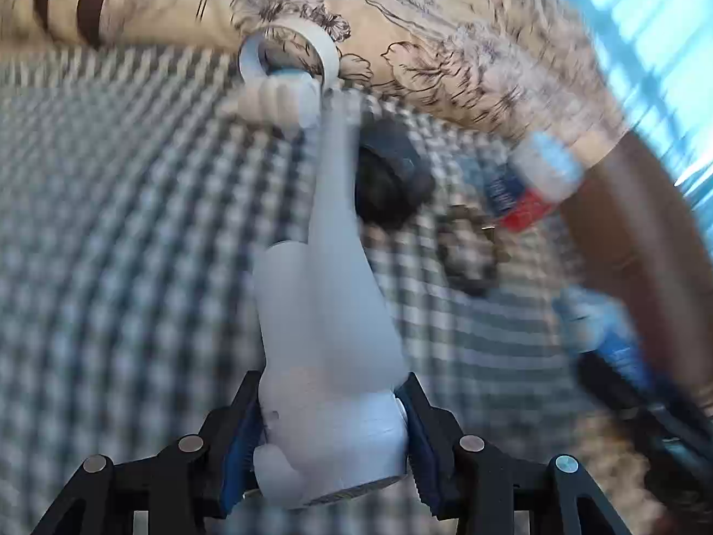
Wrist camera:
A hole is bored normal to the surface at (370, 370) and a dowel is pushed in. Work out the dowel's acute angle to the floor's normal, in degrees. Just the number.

8

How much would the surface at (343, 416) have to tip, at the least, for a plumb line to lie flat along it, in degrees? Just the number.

69

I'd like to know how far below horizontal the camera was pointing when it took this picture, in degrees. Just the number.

51

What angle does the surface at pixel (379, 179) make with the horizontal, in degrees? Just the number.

65

